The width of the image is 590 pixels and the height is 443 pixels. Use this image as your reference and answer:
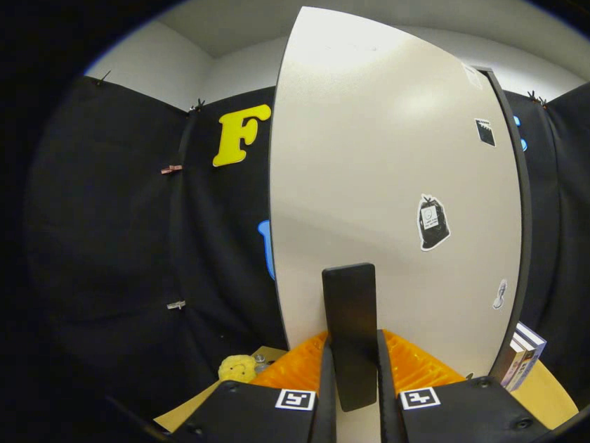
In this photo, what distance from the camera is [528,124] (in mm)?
542

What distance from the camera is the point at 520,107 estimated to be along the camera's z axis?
55.1 cm

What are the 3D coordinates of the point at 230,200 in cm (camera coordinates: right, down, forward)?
(-27.5, -10.0, 94.6)

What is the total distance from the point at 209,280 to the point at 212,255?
0.425 ft

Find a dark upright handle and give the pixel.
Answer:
[350, 323]

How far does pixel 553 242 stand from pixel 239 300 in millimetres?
1409

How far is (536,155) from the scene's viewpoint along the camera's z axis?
0.54 meters

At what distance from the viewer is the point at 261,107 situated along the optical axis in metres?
0.93

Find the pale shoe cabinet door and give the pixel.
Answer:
[388,197]

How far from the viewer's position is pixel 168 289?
0.89m

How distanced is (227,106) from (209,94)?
1.059 feet

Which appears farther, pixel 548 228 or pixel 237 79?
pixel 237 79

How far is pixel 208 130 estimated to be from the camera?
1019 millimetres

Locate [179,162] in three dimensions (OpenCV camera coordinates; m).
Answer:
(-0.602, -0.333, 1.025)

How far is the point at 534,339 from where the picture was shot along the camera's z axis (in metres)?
0.23

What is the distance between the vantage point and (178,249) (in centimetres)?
95.0

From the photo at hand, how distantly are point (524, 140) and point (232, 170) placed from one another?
1.31 metres
